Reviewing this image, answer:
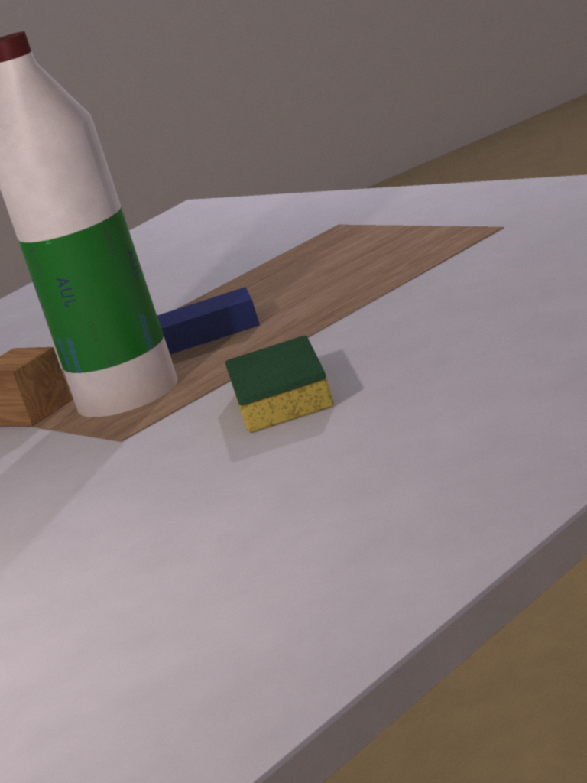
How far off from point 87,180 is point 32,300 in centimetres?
50.9

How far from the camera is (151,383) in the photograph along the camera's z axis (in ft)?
5.28

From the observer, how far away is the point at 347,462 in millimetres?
1362

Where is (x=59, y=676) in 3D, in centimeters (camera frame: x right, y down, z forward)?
(-14.0, 17.0, 117.4)

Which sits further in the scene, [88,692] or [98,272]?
[98,272]

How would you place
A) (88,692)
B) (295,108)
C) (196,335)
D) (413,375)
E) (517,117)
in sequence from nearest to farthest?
(88,692), (413,375), (196,335), (295,108), (517,117)

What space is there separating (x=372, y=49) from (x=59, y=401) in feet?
10.70

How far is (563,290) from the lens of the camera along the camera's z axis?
1.58 metres

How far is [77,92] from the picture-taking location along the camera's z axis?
4450mm

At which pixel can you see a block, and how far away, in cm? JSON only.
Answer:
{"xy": [208, 320], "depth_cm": 171.6}

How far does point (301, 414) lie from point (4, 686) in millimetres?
378

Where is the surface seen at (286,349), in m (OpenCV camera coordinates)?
(-0.006, -0.033, 1.544)

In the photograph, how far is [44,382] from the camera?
1.65 m

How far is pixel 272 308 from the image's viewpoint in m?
1.76

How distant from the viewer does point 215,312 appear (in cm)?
171.5

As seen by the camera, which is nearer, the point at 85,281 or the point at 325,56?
the point at 85,281

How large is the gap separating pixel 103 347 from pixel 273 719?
1.961ft

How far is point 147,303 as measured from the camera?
5.277ft
